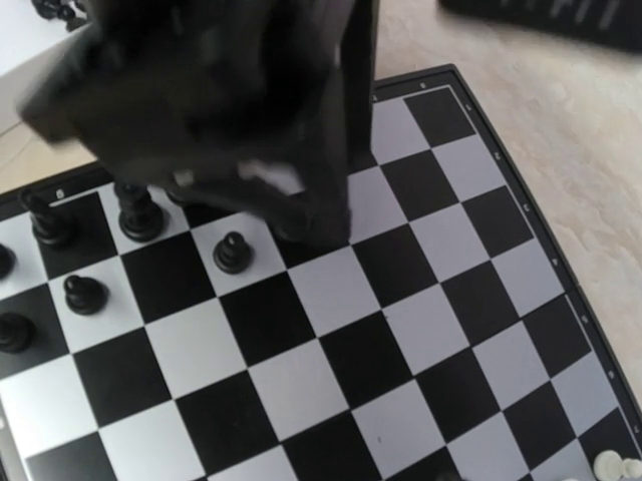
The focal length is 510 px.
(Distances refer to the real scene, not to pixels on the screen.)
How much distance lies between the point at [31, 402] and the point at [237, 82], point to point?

That's roughly 16.1 centimetres.

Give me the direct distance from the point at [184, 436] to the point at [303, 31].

I get 15.5 centimetres.

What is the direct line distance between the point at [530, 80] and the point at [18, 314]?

My estimate is 31.7 centimetres.

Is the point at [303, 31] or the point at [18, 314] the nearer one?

The point at [303, 31] is nearer.

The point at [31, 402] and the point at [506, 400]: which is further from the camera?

The point at [506, 400], by depth.

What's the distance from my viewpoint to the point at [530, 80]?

I'd estimate 31.1 centimetres.

